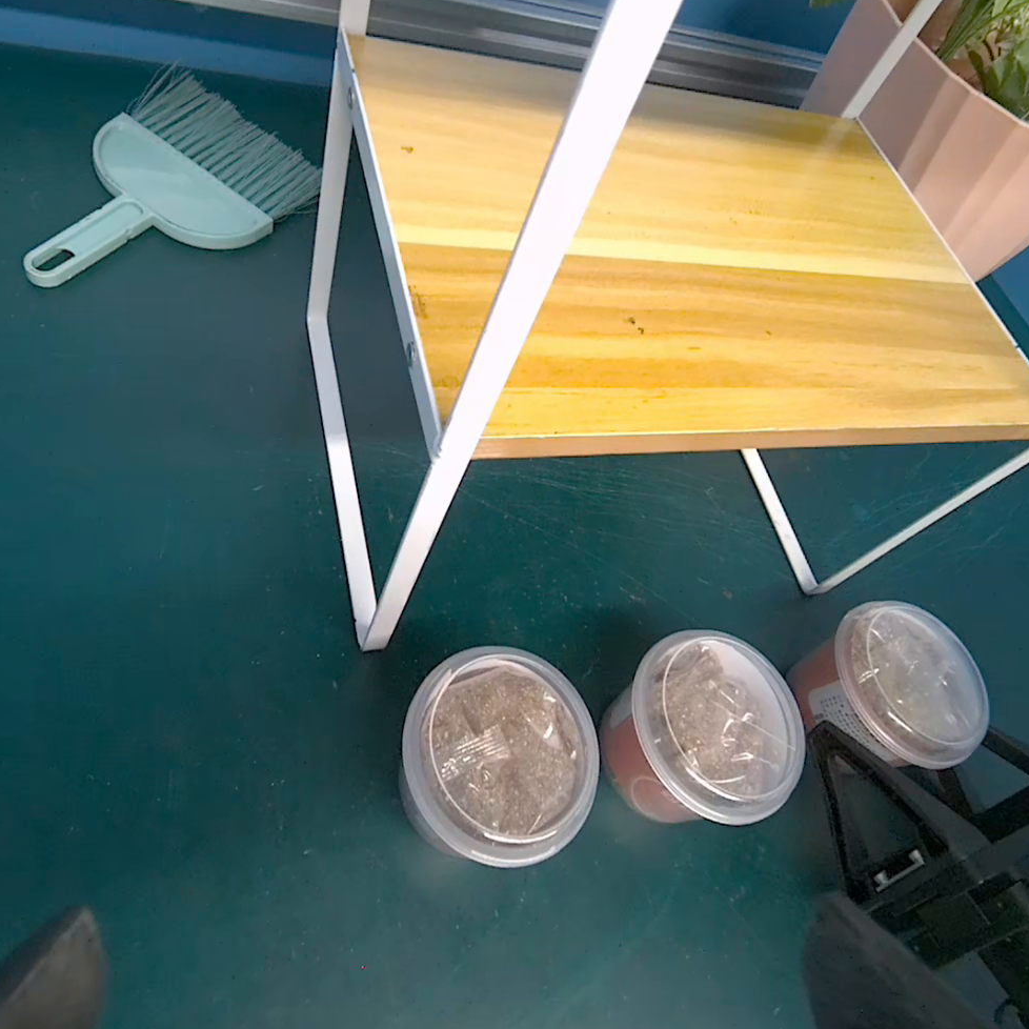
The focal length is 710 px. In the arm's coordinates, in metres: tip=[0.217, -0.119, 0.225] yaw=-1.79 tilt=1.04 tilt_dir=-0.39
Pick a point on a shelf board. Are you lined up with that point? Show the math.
Shelf board: pixel (765, 310)
Spot straight below the gripper: (302, 948)
Gap right in the image ≈ 0.145 m
Gap up in the image ≈ 0.200 m
Image right, in the arm's axes = (cos(yaw), sin(yaw)) = (cos(-1.79), sin(-1.79)) = (-0.217, -0.976)
Image up, in the arm's axes = (-sin(yaw), cos(yaw)) = (0.976, -0.217)
Move = gap right * image right + gap up * image up = 0.145 * (-0.217, -0.976) + 0.200 * (0.976, -0.217) = (0.164, -0.185) m
Goal = tip + move = (0.217, -0.119) + (0.164, -0.185) = (0.381, -0.304) m
Length of the move = sqrt(0.164^2 + (-0.185)^2) = 0.247 m
Lined up (within 0.02 m)? 0.247 >= 0.02, so no
